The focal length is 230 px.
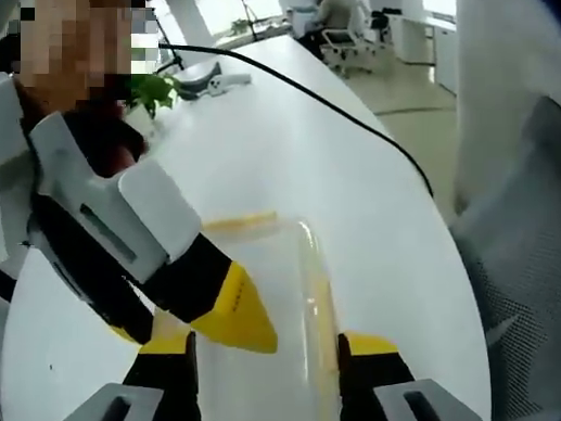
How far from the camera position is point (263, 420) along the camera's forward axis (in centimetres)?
12.5

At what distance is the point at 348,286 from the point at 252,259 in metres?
0.099

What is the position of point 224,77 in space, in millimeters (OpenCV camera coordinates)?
(-160, -400, 592)

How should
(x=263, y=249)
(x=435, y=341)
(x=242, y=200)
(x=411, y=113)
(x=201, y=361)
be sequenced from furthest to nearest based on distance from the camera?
(x=411, y=113) > (x=242, y=200) > (x=263, y=249) > (x=201, y=361) > (x=435, y=341)

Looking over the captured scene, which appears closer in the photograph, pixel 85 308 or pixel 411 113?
pixel 85 308

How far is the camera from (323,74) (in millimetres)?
523

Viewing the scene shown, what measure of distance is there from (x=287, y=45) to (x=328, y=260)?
113.6 centimetres

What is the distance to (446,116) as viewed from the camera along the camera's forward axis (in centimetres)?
164.5

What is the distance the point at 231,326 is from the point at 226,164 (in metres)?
0.302

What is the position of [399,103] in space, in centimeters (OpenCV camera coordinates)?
(119.1, -107.8, 189.6)

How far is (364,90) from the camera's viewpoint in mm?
2190

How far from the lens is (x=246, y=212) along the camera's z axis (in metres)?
0.272

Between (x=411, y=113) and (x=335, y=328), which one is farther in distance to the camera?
(x=411, y=113)

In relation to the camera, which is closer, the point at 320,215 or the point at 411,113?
the point at 320,215

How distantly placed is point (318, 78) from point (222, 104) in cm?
25.0

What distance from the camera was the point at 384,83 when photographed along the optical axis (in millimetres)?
2257

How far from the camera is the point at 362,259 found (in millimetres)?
200

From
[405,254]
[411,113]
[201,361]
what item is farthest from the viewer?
[411,113]

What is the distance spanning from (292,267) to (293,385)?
10.8cm

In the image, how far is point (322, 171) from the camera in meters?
0.285

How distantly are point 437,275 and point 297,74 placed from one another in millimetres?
590

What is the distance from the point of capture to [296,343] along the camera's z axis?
165 mm

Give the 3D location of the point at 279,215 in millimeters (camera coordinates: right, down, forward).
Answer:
(-1, 5, 256)
